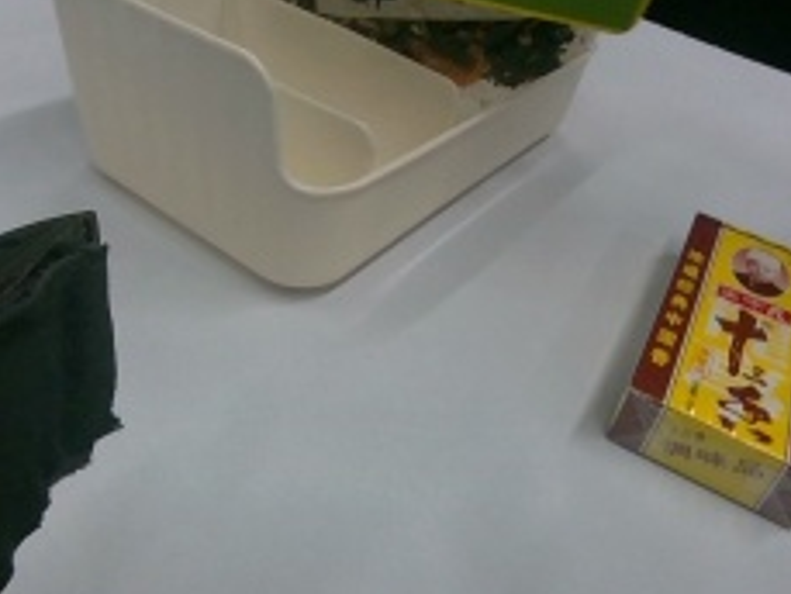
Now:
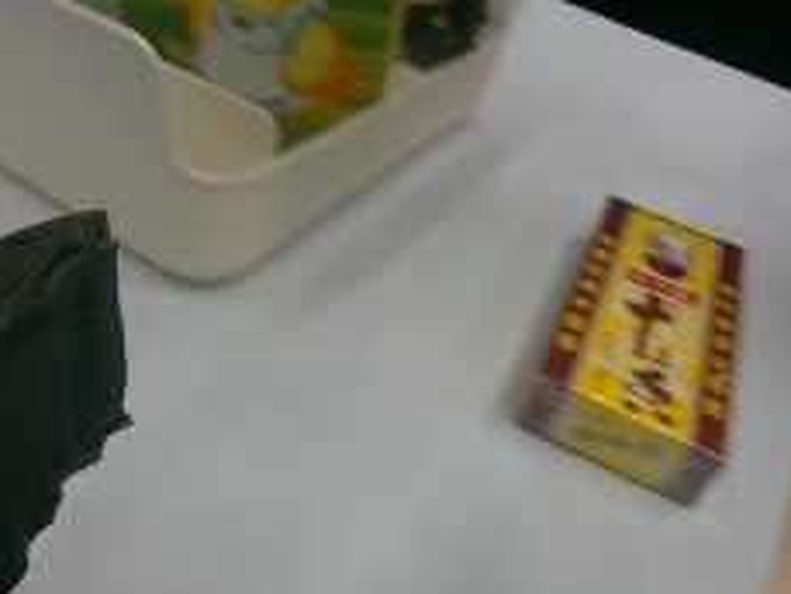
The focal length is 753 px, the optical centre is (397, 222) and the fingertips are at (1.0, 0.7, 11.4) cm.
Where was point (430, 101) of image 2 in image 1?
[514, 118]
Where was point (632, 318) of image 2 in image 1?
[726, 335]
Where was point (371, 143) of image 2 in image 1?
[459, 157]
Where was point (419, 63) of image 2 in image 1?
[506, 81]
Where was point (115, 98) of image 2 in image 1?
[229, 113]
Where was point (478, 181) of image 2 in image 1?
[563, 197]
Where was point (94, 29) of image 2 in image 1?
[207, 47]
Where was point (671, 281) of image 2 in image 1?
[764, 298]
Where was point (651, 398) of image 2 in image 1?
[747, 416]
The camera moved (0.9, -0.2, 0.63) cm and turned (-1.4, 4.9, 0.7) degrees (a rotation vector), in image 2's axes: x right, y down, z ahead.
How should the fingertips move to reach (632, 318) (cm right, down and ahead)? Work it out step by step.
Match in image 1: (726, 335)
Lens distortion: small
With the camera's turn undone = (726, 335) rotated by (1.4, -4.9, -0.7) degrees = (652, 309)
Parallax in x = 652 - 632 = 20 px
Pixels from centre = 652 - 397 = 255 px
Depth = (focal length × move right - pixels from centre × move ahead) / parallax = (753 × 0.9 - 255 × 0.63) / 20 = (677.7 - 160.65) / 20 = 517.05 / 20 = 25.9 cm
Right of the camera = (x - centre x) × depth / focal length = (632 - 397) × 25.9 / 753 = 8.1 cm
Down from the camera = (y - centre y) × depth / focal length = (318 - 222) × 25.9 / 753 = 3.3 cm
From the fingertips = (right, down, depth) - fingertips = (8.1, 3.3, 25.9) - (1.0, 0.7, 11.4) = (7.1, 2.6, 14.5) cm
Would closing now pinch that exact spot? no
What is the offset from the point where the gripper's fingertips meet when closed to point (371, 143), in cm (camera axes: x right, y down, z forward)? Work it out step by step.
Match in image 1: (459, 157)
Lens distortion: small
With the camera's turn undone = (459, 157) rotated by (1.4, -4.9, -0.7) degrees = (394, 138)
Parallax in x = 394 - 371 = 23 px
Pixels from centre = 394 - 397 = -3 px
Depth = (focal length × move right - pixels from centre × move ahead) / parallax = (753 × 0.9 - (-3) × 0.63) / 23 = (677.7 - (-1.89)) / 23 = 679.59 / 23 = 29.5 cm
Right of the camera = (x - centre x) × depth / focal length = (371 - 397) × 29.5 / 753 = -1.0 cm
Down from the camera = (y - centre y) × depth / focal length = (143 - 222) × 29.5 / 753 = -3.1 cm
From the fingertips = (right, down, depth) - fingertips = (-1.0, -3.1, 29.5) - (1.0, 0.7, 11.4) = (-2.0, -3.8, 18.1) cm
Would closing now pinch that exact spot? no
